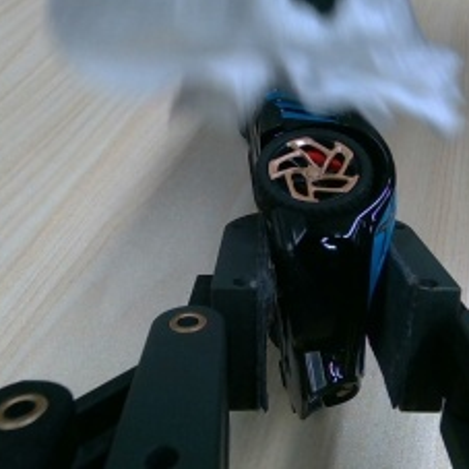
* **length (the black toy car):** 5.4 centimeters.
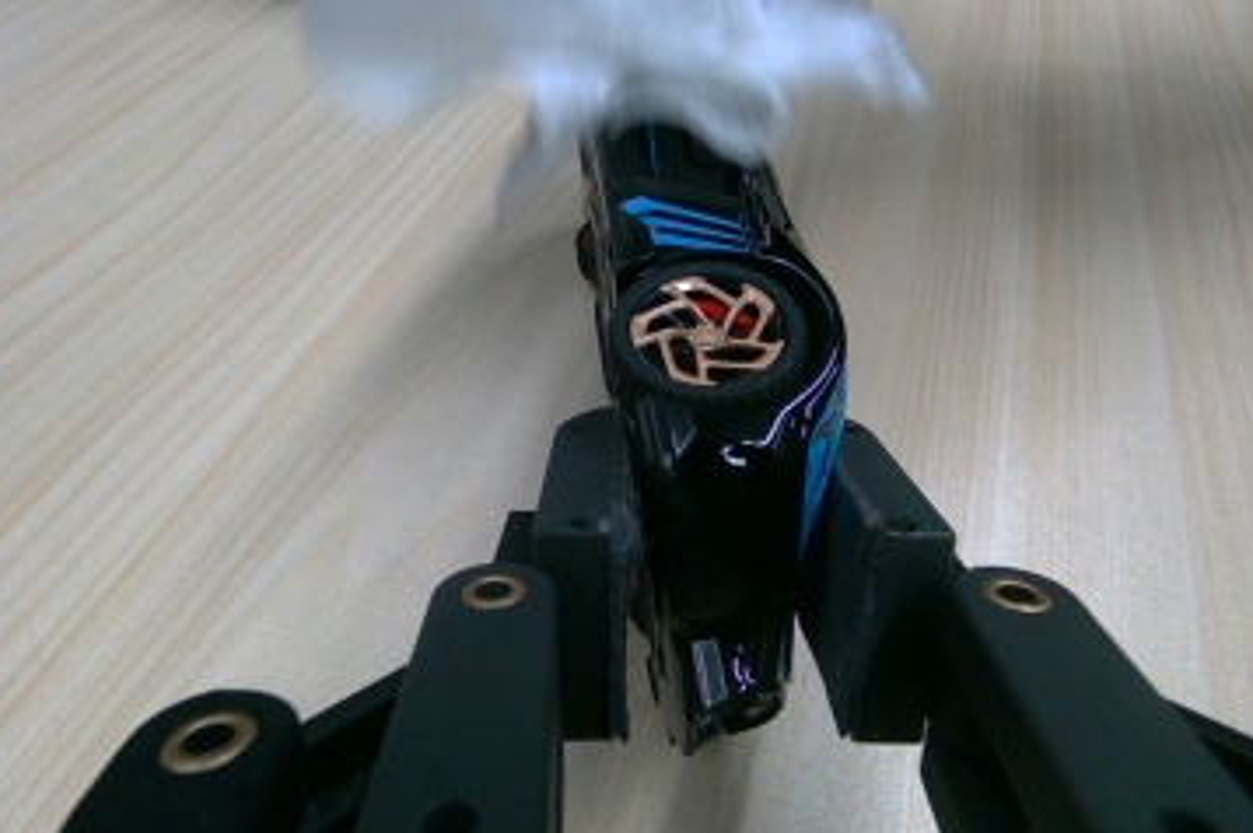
* **length (the toy car):** 7.0 centimeters.
